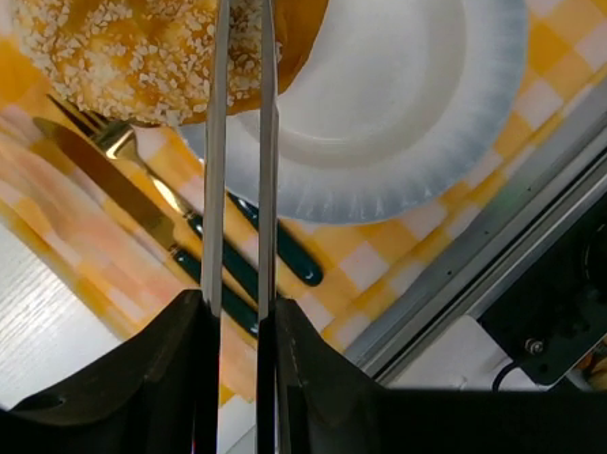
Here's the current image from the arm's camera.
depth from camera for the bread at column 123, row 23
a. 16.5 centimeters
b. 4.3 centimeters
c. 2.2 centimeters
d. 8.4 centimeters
a. 16.5 centimeters
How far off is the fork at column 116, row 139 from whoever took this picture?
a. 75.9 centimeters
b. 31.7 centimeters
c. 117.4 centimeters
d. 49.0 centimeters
b. 31.7 centimeters
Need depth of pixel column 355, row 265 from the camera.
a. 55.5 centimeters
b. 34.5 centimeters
b. 34.5 centimeters
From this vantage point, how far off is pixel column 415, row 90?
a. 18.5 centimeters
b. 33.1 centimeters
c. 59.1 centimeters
b. 33.1 centimeters
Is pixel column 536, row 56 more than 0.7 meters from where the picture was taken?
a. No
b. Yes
a. No
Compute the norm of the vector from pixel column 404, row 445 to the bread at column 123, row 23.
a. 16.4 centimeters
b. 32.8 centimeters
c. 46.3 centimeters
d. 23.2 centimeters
a. 16.4 centimeters
